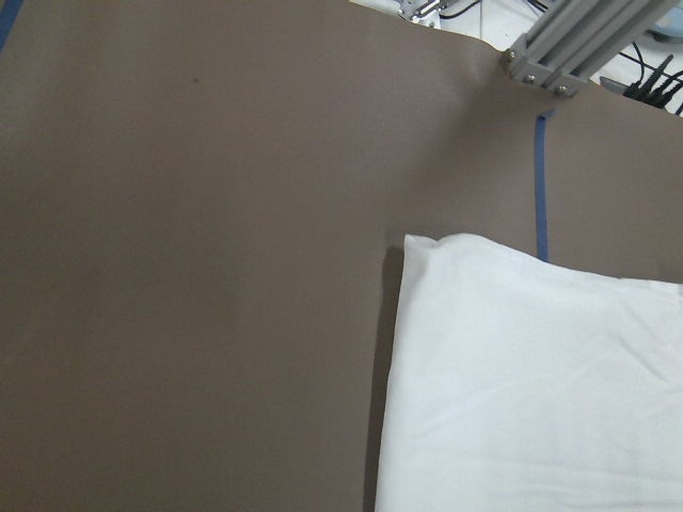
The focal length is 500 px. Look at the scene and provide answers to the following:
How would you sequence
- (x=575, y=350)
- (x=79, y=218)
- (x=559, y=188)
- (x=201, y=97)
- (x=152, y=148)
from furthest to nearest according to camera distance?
(x=559, y=188) > (x=575, y=350) > (x=201, y=97) > (x=152, y=148) > (x=79, y=218)

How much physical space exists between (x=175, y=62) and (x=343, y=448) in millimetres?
275

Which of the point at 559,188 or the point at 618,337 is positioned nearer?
the point at 618,337

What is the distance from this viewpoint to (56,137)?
0.298 metres

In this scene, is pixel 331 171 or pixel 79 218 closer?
pixel 79 218

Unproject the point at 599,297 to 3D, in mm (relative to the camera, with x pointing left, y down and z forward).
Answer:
(-196, 29, 378)

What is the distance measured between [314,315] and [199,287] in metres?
0.072

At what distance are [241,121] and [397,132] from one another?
0.383 ft

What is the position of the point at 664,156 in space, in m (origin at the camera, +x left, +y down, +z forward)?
(-0.301, -0.096, 0.462)

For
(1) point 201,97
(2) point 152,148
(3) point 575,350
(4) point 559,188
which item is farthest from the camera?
(4) point 559,188

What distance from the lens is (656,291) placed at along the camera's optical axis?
1.306ft

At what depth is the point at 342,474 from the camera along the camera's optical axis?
11.27 inches

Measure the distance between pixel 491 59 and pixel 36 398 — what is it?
0.417 m

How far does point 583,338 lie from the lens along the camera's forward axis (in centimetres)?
36.3

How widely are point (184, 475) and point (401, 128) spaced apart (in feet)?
0.905

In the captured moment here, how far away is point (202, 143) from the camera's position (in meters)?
0.325

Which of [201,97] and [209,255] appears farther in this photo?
[201,97]

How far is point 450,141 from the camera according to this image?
39.0cm

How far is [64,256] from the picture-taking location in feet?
0.914

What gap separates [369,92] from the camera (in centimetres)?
38.1

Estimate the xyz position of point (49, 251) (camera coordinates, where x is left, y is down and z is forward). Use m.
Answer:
(0.163, -0.004, 0.277)

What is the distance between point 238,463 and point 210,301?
3.63 inches

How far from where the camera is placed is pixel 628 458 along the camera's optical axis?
0.343m
